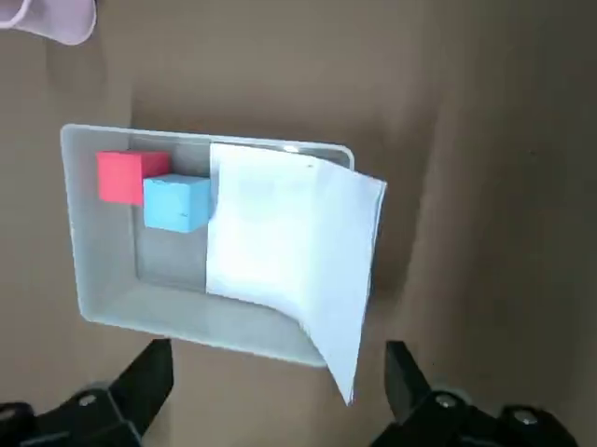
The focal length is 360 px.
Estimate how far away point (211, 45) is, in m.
0.43
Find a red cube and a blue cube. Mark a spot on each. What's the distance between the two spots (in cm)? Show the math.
Red cube: pixel (131, 176), depth ≈ 43.2 cm
Blue cube: pixel (176, 202), depth ≈ 42.8 cm
Offset across the image ≈ 6.5 cm
Depth offset = 43.2 − 42.8 = 0.4 cm
Straight-line distance = √(offset across the image² + depth offset²) = √(6.5² + 0.4²) = 6.5 cm
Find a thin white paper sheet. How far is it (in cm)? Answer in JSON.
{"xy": [270, 232], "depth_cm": 47.7}
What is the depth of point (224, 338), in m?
0.43
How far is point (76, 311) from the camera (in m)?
0.58
